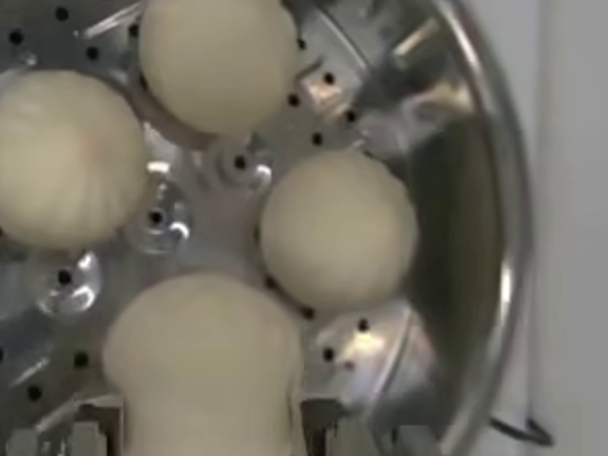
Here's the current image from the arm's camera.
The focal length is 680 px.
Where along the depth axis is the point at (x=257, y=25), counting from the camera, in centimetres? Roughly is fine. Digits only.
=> 31
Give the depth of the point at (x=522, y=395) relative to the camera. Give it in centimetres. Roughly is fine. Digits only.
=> 56
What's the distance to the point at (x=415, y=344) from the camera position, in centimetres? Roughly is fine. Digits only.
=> 31
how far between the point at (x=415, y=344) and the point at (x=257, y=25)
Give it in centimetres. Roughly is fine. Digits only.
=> 16
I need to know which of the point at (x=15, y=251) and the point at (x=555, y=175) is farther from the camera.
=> point at (x=555, y=175)
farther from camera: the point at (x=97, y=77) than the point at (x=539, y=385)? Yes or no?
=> No
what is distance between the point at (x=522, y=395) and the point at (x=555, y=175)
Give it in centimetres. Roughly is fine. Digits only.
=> 17
